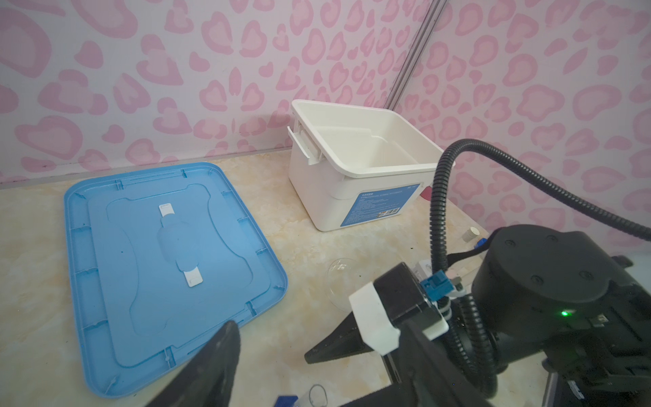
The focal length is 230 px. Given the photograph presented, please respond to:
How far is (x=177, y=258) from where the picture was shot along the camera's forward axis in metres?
0.350

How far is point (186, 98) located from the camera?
46.1 centimetres

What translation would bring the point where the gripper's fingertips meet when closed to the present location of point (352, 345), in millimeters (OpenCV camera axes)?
(36, 79, 127)

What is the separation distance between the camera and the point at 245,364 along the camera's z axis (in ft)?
0.957

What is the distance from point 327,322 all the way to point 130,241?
32.5 cm

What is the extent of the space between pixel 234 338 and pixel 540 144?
834 mm

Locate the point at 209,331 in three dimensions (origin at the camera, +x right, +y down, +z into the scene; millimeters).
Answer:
(-141, 159, 299)

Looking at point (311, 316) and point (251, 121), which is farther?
point (251, 121)

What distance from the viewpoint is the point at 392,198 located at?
1.623ft

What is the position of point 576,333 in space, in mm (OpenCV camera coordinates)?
(201, 94, 175)

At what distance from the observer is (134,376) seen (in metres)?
0.250

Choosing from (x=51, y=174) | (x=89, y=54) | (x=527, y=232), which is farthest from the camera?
(x=51, y=174)

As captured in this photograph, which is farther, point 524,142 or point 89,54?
point 524,142

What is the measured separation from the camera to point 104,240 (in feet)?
1.100

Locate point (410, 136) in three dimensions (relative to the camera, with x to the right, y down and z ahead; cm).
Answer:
(24.1, -16.0, 58.8)

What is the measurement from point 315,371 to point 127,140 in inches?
20.16

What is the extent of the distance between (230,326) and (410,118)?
2.991ft

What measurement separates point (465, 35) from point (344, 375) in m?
0.869

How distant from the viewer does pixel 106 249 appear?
12.91 inches

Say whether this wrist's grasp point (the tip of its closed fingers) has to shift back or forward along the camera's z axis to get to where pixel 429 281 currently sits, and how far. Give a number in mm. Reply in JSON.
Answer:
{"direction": "forward", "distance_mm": 54}

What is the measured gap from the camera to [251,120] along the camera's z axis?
22.81 inches

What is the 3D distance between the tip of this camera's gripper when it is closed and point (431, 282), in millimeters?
92

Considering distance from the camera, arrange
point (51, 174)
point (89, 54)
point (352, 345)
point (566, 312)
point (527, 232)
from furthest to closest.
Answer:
1. point (51, 174)
2. point (89, 54)
3. point (352, 345)
4. point (527, 232)
5. point (566, 312)

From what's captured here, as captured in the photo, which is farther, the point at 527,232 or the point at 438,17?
the point at 438,17

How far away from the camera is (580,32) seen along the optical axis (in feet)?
1.695

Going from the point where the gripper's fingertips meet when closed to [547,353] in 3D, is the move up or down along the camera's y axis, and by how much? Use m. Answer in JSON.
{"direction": "down", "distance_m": 0.070}

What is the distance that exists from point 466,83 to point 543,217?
0.420 m
